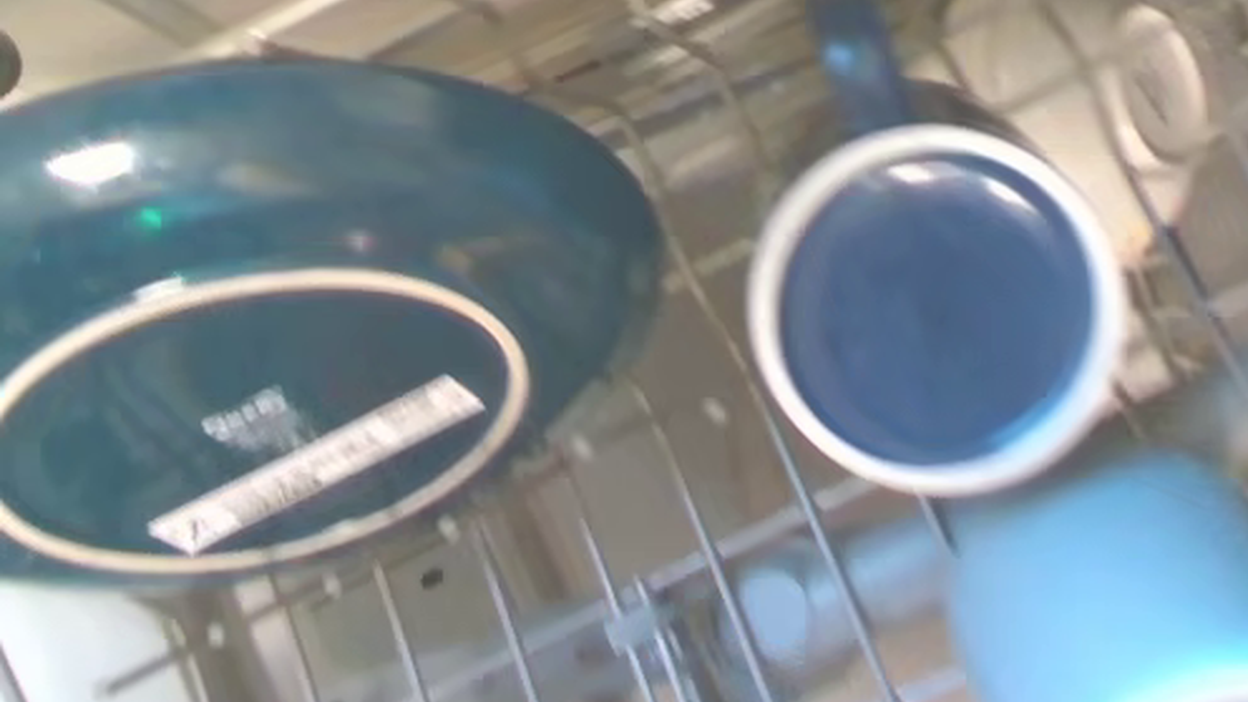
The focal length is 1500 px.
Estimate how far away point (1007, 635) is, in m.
0.357
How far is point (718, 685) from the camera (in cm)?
44.8
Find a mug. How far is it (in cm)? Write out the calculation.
Pixel: (937, 290)
Endpoints: (776, 398), (1017, 144)
Size in the image = √((1017 − 776)² + (398 − 144)²) = 350 px
Actual size ≈ 8.1 cm
Distance = focal length × actual size ÷ size in the image = 1500 × 8.1 ÷ 350 = 34.7 cm
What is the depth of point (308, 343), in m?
0.344
